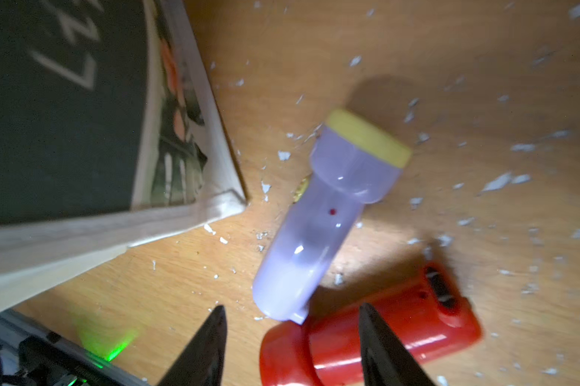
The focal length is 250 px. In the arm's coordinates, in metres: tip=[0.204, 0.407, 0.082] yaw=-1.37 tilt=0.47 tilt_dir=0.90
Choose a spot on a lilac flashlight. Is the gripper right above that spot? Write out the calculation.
Lilac flashlight: pixel (327, 217)
Going straight down, the gripper lands at: (317, 271)
Gap right in the image ≈ 0.005 m
Gap up in the image ≈ 0.029 m
Image right, in the arm's axes = (cos(yaw), sin(yaw)) = (cos(-1.37), sin(-1.37)) = (0.199, -0.980)
Image up, in the arm's axes = (-sin(yaw), cos(yaw)) = (0.980, 0.199)
Move = gap right × image right + gap up × image up = 0.005 × (0.199, -0.980) + 0.029 × (0.980, 0.199) = (0.029, 0.001) m
Target = tip + move = (0.204, 0.407) + (0.029, 0.001) = (0.233, 0.408) m
Distance to move = √(0.029² + 0.001²) = 0.029 m
Lined up (within 0.02 m)? 0.029 ≥ 0.02, so no
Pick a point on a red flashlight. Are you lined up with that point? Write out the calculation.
Red flashlight: pixel (418, 319)
Going straight down, the gripper lands at: (317, 271)
Gap right in the image ≈ 0.050 m
Gap up in the image ≈ -0.017 m
Image right, in the arm's axes = (cos(yaw), sin(yaw)) = (cos(-1.37), sin(-1.37)) = (0.199, -0.980)
Image up, in the arm's axes = (-sin(yaw), cos(yaw)) = (0.980, 0.199)
Move = gap right × image right + gap up × image up = 0.050 × (0.199, -0.980) + (-0.017) × (0.980, 0.199) = (-0.007, -0.052) m
Target = tip + move = (0.204, 0.407) + (-0.007, -0.052) = (0.197, 0.355) m
Distance to move = √((-0.007)² + (-0.052)²) = 0.052 m
Lined up (within 0.02 m)? 0.052 ≥ 0.02, so no
